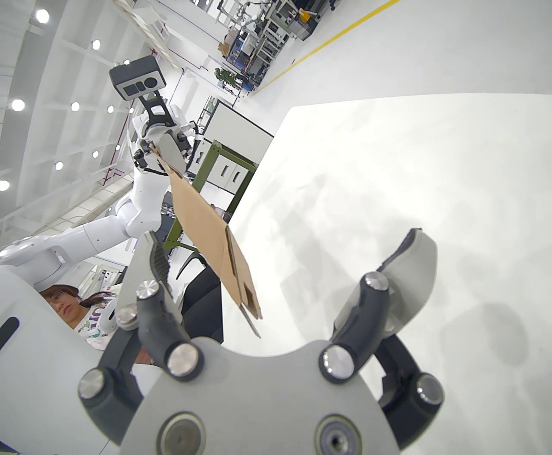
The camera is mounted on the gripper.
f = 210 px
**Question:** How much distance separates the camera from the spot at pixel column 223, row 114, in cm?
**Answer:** ~161.3 cm

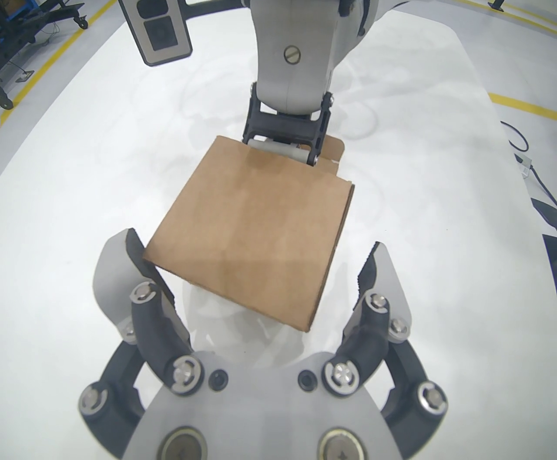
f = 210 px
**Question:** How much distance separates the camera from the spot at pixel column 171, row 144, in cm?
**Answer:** ~22.0 cm

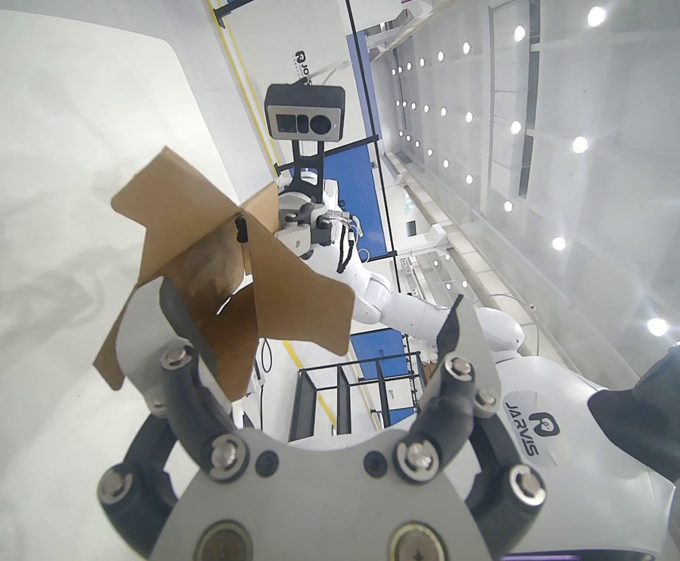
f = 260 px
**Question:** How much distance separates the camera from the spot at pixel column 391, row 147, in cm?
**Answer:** ~667.8 cm

